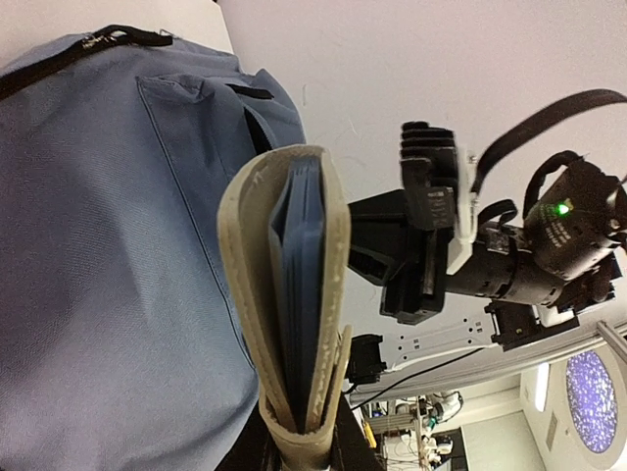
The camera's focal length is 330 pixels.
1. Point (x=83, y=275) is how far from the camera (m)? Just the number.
0.128
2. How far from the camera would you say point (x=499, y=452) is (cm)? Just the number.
396.4
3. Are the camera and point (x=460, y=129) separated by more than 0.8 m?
No
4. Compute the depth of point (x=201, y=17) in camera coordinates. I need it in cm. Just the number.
50.1
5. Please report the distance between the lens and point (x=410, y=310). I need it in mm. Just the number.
199
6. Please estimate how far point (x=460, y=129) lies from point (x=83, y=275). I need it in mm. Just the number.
673
